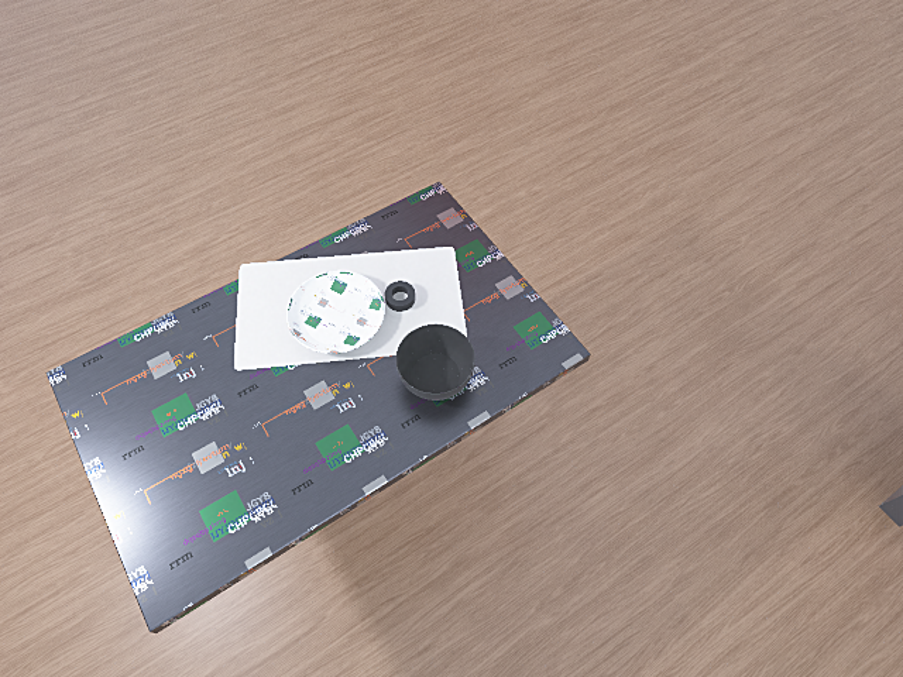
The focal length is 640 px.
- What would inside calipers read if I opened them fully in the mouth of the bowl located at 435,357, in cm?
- 13 cm
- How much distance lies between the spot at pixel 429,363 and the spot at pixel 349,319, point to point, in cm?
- 18 cm
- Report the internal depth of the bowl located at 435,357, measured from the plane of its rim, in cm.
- 6 cm
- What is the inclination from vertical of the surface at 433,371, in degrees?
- 90°
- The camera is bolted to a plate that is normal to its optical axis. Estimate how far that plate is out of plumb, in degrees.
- 60°
